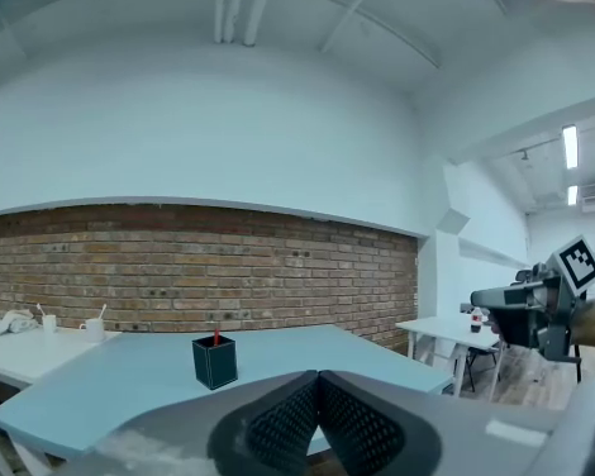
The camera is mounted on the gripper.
How much distance separates the camera from the point at column 418, row 327? Tell me briefly.
Answer:
Around 894 millimeters.
Depth estimate for the point at column 231, row 320, please. Answer in a sentence.
Answer:
I'd estimate 886 millimeters.
For my depth test, please say which of the point at column 325, row 110 and the point at column 222, row 170 is the farther object. Answer in a sentence.
Answer:
The point at column 325, row 110 is the more distant one.
Estimate the camera's range to the point at column 457, row 127. Tell me briefly.
Answer:
About 1184 millimeters from the camera.
From this vantage point, how far off is the point at column 167, row 338? Answer in a sentence.
Answer:
It's roughly 694 millimeters from the lens.
Where along the depth axis is the point at column 369, row 324, counting from the camera? Tell me briefly.
Answer:
1139 millimeters, roughly.
Please determine how far apart the point at column 457, row 127 and the point at column 222, row 170 are. Tell me briefly.
Answer:
Looks like 1753 millimeters.
